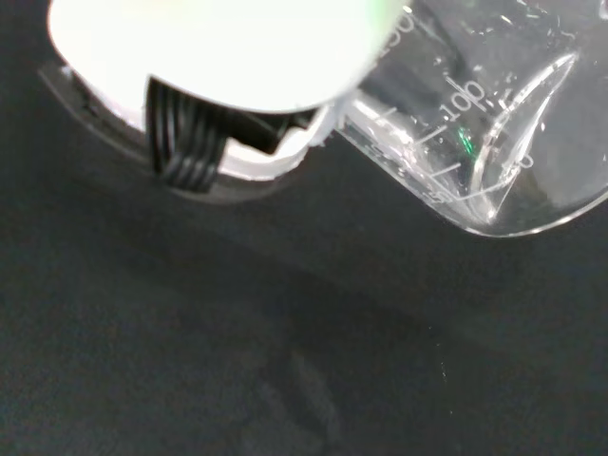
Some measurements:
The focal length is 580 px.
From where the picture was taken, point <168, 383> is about 239 mm away.
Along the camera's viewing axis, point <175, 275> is 246 mm out.
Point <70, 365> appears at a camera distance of 235 mm.
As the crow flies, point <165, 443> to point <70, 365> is 49 mm.
